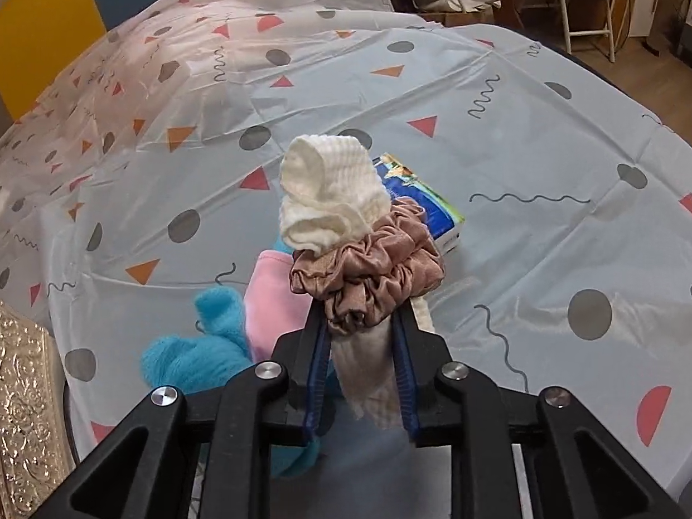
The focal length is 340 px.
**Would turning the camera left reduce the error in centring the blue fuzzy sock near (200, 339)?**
yes

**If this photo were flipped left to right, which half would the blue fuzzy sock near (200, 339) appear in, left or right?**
right

